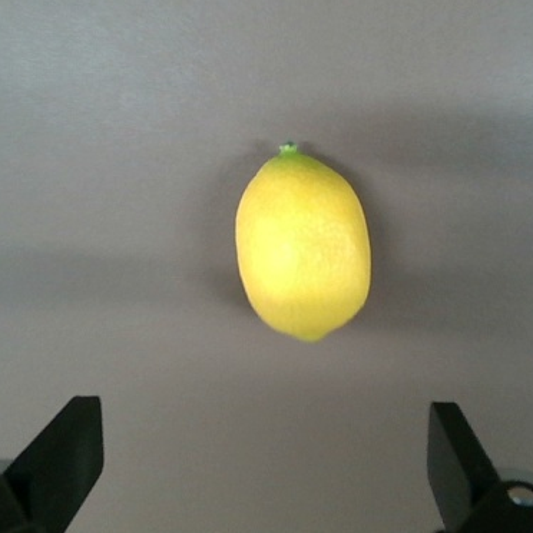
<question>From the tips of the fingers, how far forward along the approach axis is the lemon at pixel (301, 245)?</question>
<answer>Around 82 mm forward.</answer>
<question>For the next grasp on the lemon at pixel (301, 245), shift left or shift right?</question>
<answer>I'm going with right.</answer>
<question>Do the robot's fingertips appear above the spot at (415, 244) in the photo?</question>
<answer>No.</answer>
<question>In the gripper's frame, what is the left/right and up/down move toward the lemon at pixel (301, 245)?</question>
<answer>Go 10 mm right and 43 mm up.</answer>
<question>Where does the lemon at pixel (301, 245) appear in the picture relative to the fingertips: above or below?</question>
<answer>The lemon at pixel (301, 245) appears above the fingertips in the picture.</answer>
